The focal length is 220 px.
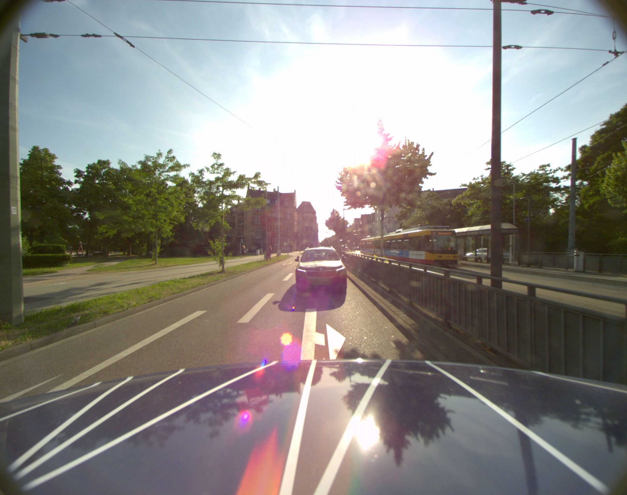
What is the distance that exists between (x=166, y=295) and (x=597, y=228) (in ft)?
118

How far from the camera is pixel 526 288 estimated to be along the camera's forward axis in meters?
8.88

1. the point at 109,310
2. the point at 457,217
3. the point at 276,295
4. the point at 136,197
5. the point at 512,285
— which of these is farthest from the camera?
the point at 457,217

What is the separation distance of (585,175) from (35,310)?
43.6m

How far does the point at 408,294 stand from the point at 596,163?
32.6 meters

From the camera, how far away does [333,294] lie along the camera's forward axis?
25.4 ft

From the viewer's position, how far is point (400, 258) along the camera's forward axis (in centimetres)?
2199

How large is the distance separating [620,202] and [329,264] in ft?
41.0

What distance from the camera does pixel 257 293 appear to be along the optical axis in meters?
8.28

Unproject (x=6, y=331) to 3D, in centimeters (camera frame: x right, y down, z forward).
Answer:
(-594, 157, 424)

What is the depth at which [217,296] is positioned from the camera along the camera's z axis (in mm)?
7965

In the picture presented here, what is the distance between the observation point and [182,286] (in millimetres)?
9372

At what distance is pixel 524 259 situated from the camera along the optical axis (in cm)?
1480

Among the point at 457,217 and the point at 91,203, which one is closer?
the point at 91,203

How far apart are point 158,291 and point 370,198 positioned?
9111mm

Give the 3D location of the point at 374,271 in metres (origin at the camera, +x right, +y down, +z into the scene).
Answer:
(2.20, 0.79, 8.11)

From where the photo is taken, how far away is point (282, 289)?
8856 mm

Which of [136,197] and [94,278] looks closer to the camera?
[94,278]

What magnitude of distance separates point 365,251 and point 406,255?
60.3 feet

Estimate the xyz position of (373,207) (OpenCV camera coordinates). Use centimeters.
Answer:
(232, -169, 870)

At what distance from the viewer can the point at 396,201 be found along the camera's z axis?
335 inches

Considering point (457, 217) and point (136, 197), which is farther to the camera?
point (457, 217)

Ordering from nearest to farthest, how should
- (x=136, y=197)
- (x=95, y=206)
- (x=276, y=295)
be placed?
(x=276, y=295), (x=136, y=197), (x=95, y=206)
